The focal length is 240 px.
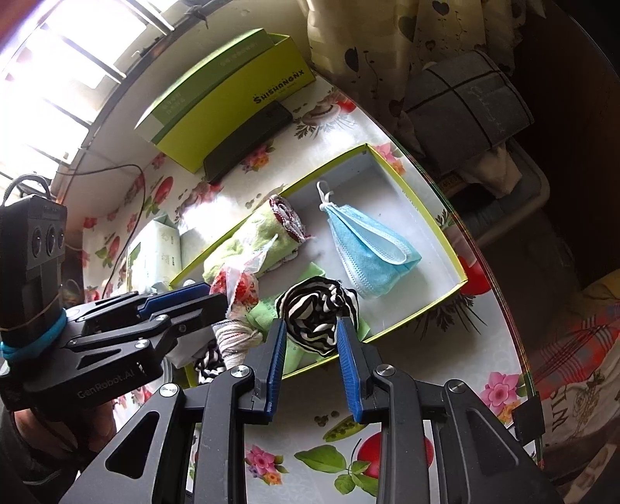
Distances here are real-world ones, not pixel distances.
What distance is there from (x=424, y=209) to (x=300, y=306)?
12.1 centimetres

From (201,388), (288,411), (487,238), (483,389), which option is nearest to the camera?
(201,388)

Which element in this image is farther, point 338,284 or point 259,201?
point 259,201

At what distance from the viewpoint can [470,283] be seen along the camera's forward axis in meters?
0.163

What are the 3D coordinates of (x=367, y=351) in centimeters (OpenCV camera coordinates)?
(2.4, 3.7, 9.3)

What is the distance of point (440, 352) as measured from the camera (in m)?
0.163

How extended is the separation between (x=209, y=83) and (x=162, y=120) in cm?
8.9

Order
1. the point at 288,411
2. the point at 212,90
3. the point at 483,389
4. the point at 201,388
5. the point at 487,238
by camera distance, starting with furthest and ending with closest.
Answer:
1. the point at 487,238
2. the point at 212,90
3. the point at 288,411
4. the point at 483,389
5. the point at 201,388

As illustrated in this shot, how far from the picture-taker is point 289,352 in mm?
204

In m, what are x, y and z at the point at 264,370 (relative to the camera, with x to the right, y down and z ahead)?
(-0.017, 0.040, 0.082)

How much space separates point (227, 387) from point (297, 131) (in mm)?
315

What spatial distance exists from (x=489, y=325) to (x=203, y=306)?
214 millimetres

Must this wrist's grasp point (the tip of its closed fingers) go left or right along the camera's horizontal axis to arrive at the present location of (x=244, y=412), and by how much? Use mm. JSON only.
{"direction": "left", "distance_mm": 22}

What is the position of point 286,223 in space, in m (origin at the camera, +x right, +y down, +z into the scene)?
(-0.020, -0.033, 0.196)

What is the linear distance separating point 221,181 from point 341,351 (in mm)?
315

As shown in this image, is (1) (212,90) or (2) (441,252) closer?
(2) (441,252)

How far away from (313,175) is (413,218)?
101 mm

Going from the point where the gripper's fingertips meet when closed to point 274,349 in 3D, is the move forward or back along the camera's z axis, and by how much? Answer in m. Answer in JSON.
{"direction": "back", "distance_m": 0.032}

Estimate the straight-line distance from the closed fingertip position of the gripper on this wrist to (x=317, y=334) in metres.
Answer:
0.052

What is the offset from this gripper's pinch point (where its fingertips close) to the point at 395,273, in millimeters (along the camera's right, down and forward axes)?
(64, -29, 44)

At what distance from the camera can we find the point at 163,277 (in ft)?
0.865

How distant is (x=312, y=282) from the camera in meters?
0.187

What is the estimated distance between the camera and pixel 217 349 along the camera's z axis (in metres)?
0.226

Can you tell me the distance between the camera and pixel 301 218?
24.3 centimetres

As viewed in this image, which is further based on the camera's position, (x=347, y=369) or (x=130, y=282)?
(x=130, y=282)

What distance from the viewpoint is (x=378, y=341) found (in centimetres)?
18.7

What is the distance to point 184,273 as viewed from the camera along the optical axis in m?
0.264
